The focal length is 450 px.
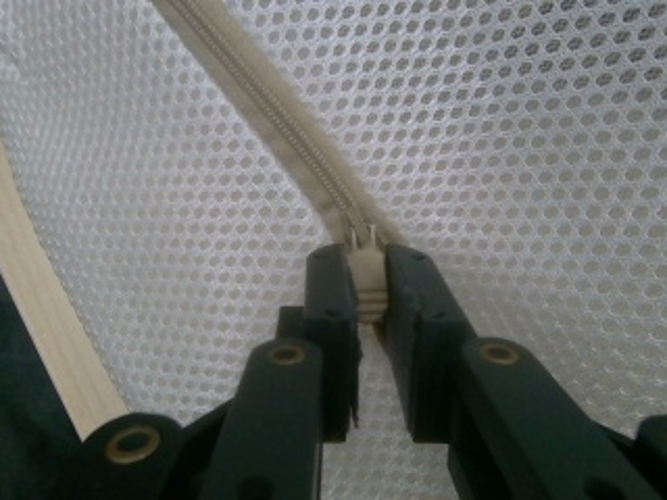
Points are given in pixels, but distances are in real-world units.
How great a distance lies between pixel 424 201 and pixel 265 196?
3.9 centimetres

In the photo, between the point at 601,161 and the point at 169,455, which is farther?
the point at 601,161

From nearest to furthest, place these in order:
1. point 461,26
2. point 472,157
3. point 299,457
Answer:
1. point 299,457
2. point 461,26
3. point 472,157

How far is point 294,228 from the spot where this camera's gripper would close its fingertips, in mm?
21

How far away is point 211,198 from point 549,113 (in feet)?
0.271

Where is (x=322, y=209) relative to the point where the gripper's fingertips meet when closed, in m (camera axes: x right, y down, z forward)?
(-0.009, -0.019, 0.000)

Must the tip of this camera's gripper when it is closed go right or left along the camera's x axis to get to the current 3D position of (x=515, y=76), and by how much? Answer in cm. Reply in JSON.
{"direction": "right", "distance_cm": 3.4}

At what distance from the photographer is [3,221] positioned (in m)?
0.143

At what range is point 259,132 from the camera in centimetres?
11.3

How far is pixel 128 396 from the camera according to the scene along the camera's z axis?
13.2 cm

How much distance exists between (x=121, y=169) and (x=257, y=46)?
0.165 feet

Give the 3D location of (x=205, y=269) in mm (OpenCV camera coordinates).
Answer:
(-34, 5, 119)

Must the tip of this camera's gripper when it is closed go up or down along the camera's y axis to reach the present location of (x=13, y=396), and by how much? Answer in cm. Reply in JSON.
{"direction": "down", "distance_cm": 6.3}

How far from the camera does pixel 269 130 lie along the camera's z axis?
0.374 ft

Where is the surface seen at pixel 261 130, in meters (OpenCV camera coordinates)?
(-0.018, -0.030, 0.113)

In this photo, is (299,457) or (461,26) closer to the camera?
(299,457)

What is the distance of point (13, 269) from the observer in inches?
5.49

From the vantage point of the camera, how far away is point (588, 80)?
3.85 inches

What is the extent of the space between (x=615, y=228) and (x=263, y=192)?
9.0cm

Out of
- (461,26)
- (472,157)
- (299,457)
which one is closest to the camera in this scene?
(299,457)

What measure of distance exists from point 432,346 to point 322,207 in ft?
0.166

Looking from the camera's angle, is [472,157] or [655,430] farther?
[472,157]

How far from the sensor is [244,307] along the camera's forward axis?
0.385 ft

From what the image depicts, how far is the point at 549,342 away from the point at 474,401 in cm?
5.5

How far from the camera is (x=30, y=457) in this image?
214mm

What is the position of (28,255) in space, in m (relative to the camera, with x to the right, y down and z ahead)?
(-0.097, 0.002, 0.140)

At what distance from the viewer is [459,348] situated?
71mm
